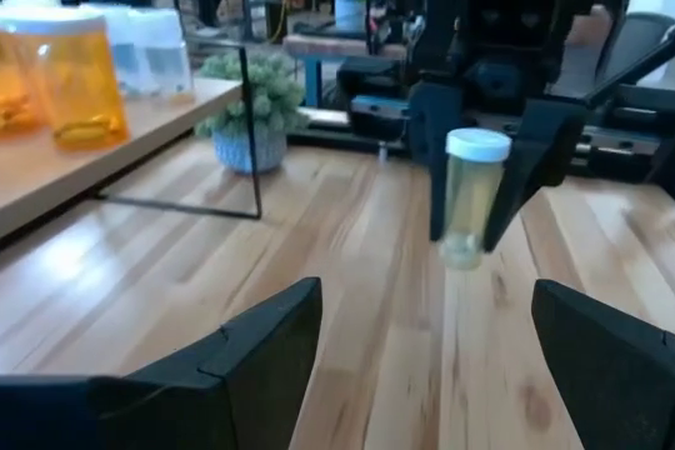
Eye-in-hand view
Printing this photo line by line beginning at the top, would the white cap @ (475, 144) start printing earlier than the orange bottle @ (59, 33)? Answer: no
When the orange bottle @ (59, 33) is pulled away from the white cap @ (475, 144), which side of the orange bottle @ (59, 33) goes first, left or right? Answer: left
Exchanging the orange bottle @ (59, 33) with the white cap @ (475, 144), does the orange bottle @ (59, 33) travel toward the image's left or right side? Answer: right
